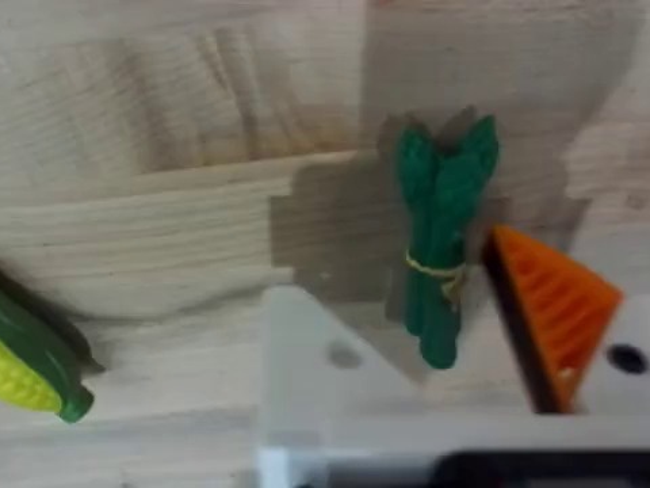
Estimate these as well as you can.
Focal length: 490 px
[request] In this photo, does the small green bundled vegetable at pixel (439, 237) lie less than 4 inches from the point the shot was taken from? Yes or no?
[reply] no
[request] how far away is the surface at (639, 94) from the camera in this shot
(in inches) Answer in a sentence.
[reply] I'd say 7.3 inches.
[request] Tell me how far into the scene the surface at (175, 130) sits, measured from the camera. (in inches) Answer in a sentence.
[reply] It's 7.1 inches away.
